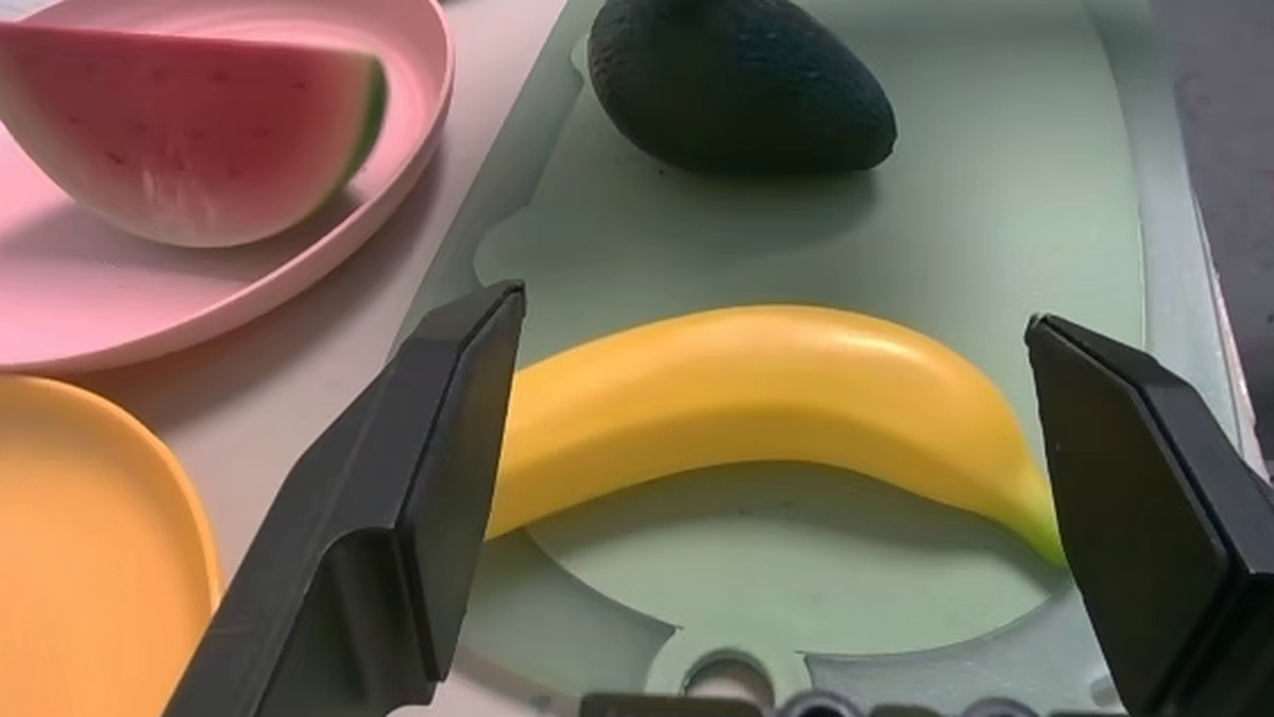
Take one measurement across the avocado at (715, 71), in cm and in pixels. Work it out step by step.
Actual span ≈ 8.3 cm
Edges: (590, 71), (869, 71)
Apparent span = 869 − 590 = 279 px
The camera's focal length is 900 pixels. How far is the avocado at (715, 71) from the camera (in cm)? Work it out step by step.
Distance = focal length × actual span / apparent span = 900 × 8.3 / 279 = 26.8 cm
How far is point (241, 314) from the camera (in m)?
0.25
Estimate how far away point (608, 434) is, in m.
0.20
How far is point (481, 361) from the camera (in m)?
0.10
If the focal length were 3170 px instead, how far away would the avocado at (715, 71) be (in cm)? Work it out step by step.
Distance = focal length × actual span / apparent span = 3170 × 8.3 / 279 = 94.3 cm
